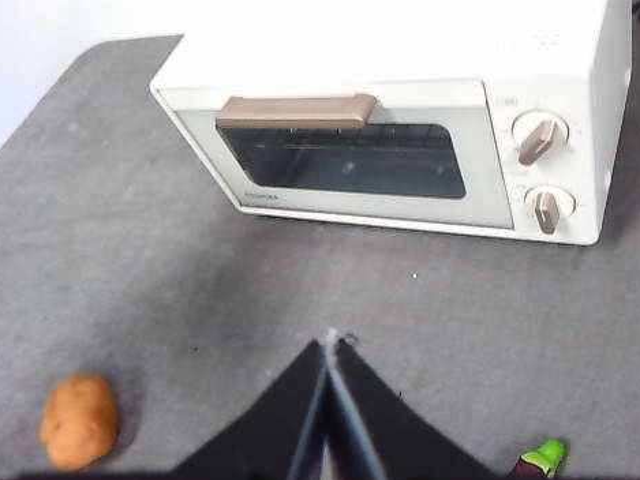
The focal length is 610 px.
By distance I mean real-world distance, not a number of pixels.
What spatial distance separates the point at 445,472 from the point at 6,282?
0.80 m

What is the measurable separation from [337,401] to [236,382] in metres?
0.47

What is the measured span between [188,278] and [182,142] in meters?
0.24

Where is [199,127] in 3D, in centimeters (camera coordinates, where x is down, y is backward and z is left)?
(-10.4, -56.6, 11.0)

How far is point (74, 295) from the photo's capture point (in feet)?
2.35

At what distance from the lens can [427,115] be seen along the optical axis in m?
0.44

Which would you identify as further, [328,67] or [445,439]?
[328,67]

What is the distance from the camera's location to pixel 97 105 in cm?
97.0

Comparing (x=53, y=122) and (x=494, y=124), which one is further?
(x=53, y=122)

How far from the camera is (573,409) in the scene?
44.5cm

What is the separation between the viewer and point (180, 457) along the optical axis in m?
0.54

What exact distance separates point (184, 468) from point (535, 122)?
0.38 meters

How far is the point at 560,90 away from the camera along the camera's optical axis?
38.1cm

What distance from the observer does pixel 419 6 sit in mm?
461

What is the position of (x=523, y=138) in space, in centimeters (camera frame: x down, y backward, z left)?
(-7.0, -42.1, -14.0)

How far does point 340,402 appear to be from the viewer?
4.10 inches

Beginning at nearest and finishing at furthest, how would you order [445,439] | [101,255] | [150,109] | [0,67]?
[445,439] < [101,255] < [150,109] < [0,67]

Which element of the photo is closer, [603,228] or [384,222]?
[603,228]

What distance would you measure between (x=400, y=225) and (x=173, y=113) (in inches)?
9.10

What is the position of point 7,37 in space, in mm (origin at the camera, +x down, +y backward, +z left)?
(-390, -1195, 600)

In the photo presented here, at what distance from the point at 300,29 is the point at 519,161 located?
8.28 inches

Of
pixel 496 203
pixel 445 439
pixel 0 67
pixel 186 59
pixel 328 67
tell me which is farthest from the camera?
pixel 0 67

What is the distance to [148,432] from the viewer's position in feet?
1.85
